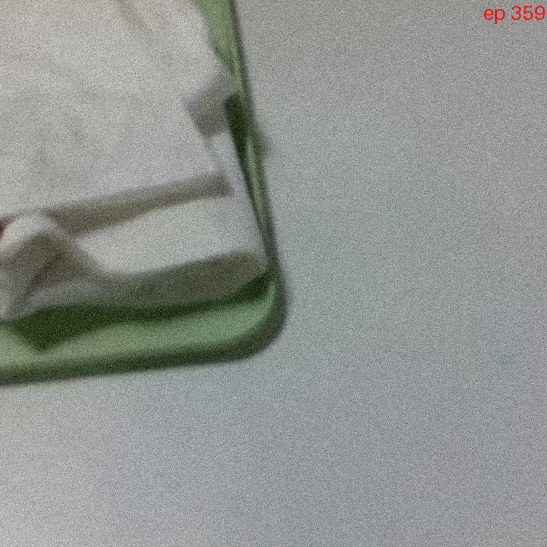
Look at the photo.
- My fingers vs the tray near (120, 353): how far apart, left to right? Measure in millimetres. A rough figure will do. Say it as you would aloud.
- Left by eighty-one millimetres
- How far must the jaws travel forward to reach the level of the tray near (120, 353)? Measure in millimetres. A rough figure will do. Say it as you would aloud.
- One hundred ninety-seven millimetres
